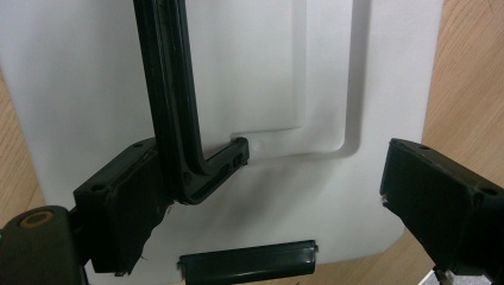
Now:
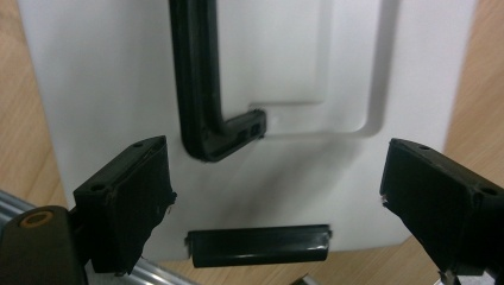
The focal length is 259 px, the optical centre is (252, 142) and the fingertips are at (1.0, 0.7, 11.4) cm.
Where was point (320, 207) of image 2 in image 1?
[305, 223]
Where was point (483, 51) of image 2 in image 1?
[451, 66]
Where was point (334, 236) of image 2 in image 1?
[320, 251]
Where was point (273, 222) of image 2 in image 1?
[262, 241]
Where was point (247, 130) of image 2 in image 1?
[230, 163]
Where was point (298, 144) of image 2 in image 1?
[282, 166]
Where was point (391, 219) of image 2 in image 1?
[374, 229]
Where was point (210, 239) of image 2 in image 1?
[202, 261]
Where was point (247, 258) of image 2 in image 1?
[239, 277]
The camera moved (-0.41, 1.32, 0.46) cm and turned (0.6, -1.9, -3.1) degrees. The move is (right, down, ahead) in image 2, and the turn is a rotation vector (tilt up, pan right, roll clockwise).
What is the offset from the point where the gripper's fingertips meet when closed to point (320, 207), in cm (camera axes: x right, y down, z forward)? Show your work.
Same point in image 1: (305, 223)
Lens distortion: small
Without the rotation = (305, 223) rotated by (-0.6, 1.9, 3.1) degrees = (310, 230)
Disparity in y = 230 - 207 = 23 px
Pixels from centre = 230 - 142 = 88 px
Depth = (focal length · move down - pixels from centre · move ahead) / disparity = (259 · 1.32 - 88 · 0.46) / 23 = (341.88 - 40.48) / 23 = 301.4 / 23 = 13.1 cm
Right of the camera = (x - centre x) · depth / focal length = (320 - 252) · 13.1 / 259 = 3.4 cm
Down from the camera = (y - centre y) · depth / focal length = (207 - 142) · 13.1 / 259 = 3.3 cm
Offset = (right, down, depth) - fingertips = (3.4, 3.3, 13.1) - (1.0, 0.7, 11.4) = (2.4, 2.6, 1.7) cm
If I closed now, would that point be between the fingertips? no
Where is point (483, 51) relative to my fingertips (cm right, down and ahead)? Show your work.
Same point in image 1: (451, 66)
Lens distortion: small
Without the rotation = (451, 66) rotated by (-0.6, 1.9, 3.1) degrees = (468, 78)
Disparity in y = 78 - 51 = 27 px
Pixels from centre = 78 - 142 = -64 px
Depth = (focal length · move down - pixels from centre · move ahead) / disparity = (259 · 1.32 - (-64) · 0.46) / 27 = (341.88 - (-29.44)) / 27 = 371.32 / 27 = 13.8 cm
Right of the camera = (x - centre x) · depth / focal length = (483 - 252) · 13.8 / 259 = 12.3 cm
Down from the camera = (y - centre y) · depth / focal length = (51 - 142) · 13.8 / 259 = -4.8 cm
Offset = (right, down, depth) - fingertips = (12.3, -4.8, 13.8) - (1.0, 0.7, 11.4) = (11.3, -5.5, 2.4) cm
If I closed now, would that point be between the fingertips? no
